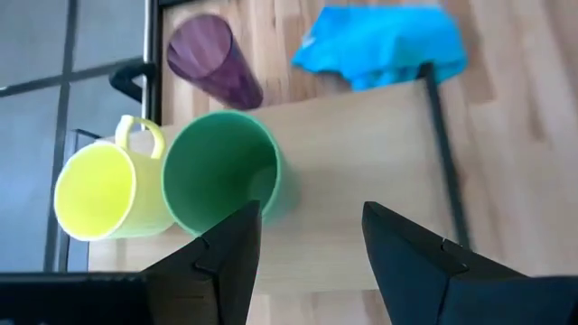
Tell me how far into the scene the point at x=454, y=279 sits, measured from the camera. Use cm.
5.8 centimeters.

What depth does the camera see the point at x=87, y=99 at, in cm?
177.3 centimeters.

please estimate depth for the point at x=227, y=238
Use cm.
7.3 centimeters.

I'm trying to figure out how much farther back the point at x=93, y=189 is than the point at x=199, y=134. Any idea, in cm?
7.3 centimeters.

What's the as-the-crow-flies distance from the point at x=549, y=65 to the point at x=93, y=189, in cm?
59.0 centimeters.

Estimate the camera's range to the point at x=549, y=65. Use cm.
40.3 centimeters.

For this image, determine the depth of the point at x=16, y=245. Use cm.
168.5 centimeters.

